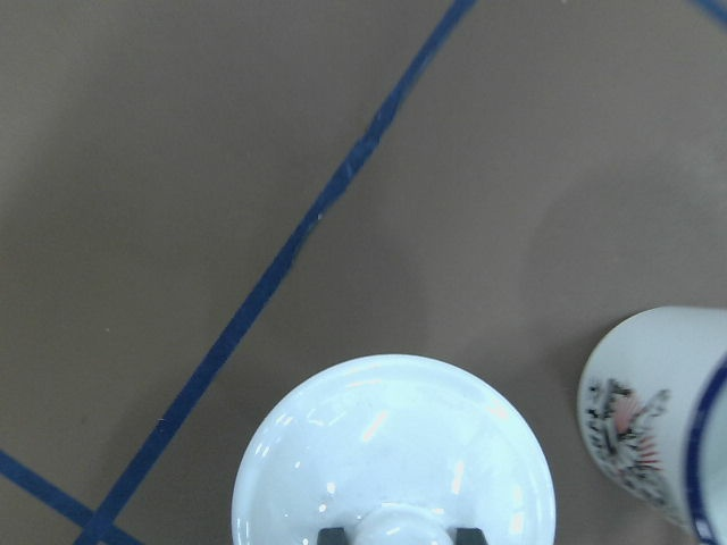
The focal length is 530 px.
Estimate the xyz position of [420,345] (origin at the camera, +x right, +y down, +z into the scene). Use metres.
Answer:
(0.028, 0.035, 0.264)

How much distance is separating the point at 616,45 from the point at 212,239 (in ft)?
0.74

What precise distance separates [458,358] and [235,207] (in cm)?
13.4

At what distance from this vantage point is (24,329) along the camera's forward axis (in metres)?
0.25

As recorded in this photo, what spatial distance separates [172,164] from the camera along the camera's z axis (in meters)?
0.26

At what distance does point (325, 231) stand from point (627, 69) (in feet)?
0.57

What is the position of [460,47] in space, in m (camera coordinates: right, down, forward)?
(0.048, -0.115, 0.265)

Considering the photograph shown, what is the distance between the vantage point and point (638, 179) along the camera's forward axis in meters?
0.27

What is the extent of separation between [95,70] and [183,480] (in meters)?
0.20

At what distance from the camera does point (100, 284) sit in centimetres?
25.7

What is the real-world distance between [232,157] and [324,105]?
52 mm

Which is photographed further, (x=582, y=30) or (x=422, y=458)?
(x=582, y=30)

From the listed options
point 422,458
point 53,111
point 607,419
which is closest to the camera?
point 422,458

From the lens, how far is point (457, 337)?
26.5 centimetres

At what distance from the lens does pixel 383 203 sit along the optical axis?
263 millimetres

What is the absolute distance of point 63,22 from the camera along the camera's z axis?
256 mm

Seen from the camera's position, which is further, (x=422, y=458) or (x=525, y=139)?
(x=525, y=139)

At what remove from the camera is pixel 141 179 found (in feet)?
0.85

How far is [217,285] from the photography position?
0.26 metres

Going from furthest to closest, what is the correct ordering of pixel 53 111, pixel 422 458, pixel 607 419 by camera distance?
pixel 53 111 → pixel 607 419 → pixel 422 458

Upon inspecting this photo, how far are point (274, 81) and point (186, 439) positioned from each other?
181mm

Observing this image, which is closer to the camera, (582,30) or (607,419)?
(607,419)

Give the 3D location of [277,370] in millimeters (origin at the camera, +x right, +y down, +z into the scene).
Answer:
(-43, 47, 260)
